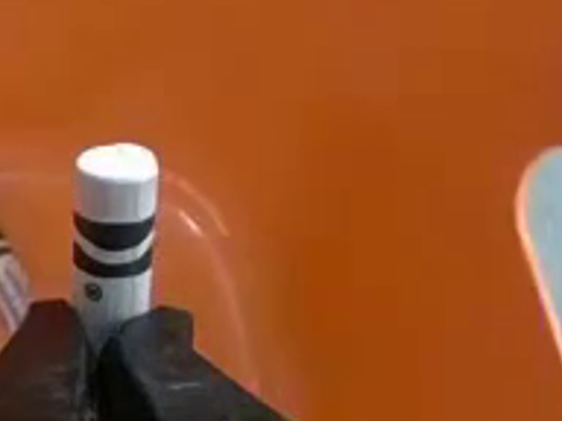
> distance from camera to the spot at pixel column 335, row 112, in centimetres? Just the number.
18.8
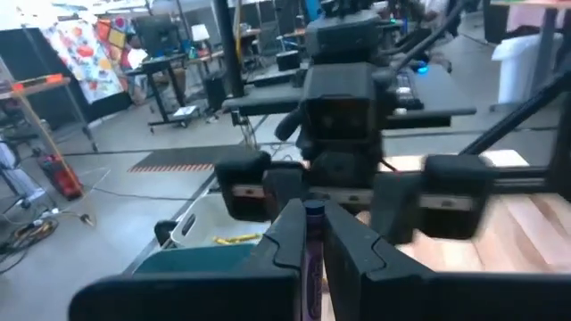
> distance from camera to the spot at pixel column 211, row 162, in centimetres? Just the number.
298.9
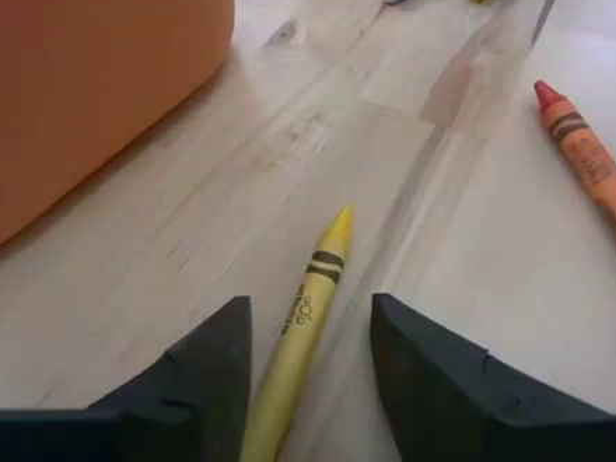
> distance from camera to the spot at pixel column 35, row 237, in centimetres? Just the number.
11.7
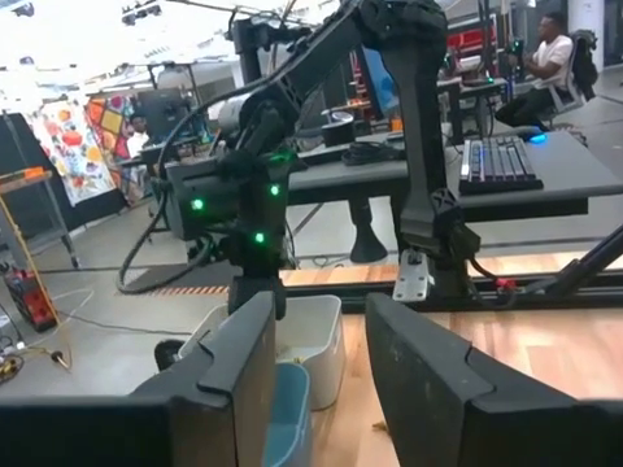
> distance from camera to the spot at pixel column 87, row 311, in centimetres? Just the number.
304.1
